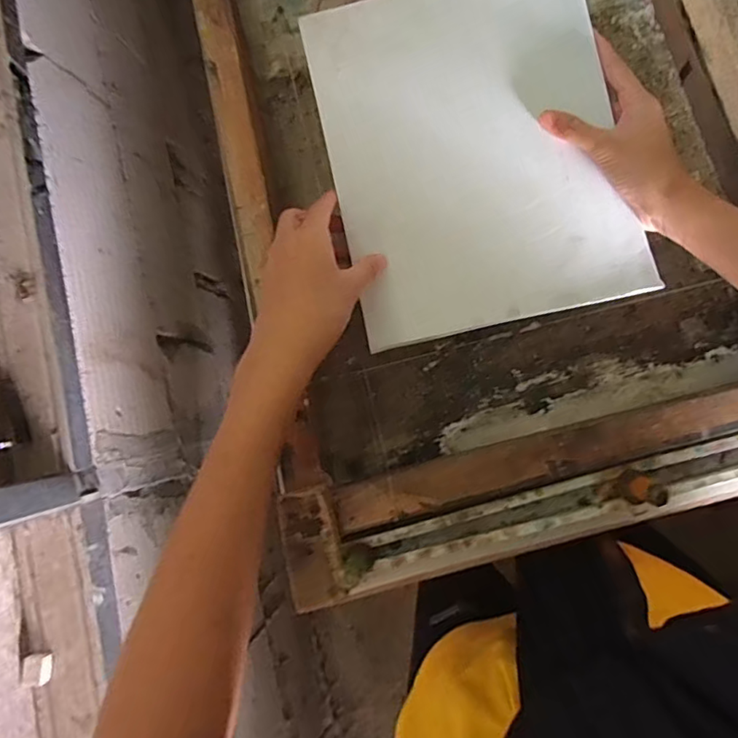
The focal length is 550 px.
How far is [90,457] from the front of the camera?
0.695m

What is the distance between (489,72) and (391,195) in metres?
0.118

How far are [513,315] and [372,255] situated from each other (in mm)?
107

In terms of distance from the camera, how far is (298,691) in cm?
116.0

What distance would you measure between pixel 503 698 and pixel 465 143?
38.8 cm

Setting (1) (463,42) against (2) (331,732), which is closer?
(1) (463,42)

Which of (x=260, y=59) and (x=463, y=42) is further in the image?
(x=260, y=59)

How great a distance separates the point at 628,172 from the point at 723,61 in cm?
14.0

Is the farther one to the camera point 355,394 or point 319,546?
point 355,394

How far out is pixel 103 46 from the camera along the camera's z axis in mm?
943

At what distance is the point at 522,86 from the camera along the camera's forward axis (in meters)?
0.367

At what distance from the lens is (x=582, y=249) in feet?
1.204

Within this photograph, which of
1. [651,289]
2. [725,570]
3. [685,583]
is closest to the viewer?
[651,289]

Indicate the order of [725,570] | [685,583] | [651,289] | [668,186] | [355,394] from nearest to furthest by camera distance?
1. [668,186]
2. [651,289]
3. [355,394]
4. [685,583]
5. [725,570]

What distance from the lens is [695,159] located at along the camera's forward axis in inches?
16.11

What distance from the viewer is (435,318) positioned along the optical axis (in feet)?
1.245

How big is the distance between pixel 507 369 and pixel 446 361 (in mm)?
48

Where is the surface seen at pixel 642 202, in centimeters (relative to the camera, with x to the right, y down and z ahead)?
(18.5, -11.2, 33.8)

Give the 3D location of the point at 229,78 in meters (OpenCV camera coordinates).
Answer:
(-0.105, -0.225, 0.407)

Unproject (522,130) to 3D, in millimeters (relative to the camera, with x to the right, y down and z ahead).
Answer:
(113, -175, 369)

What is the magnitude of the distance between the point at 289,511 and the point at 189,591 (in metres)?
0.094

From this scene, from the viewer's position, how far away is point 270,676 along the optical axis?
100.4 cm

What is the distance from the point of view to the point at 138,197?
94.8 centimetres
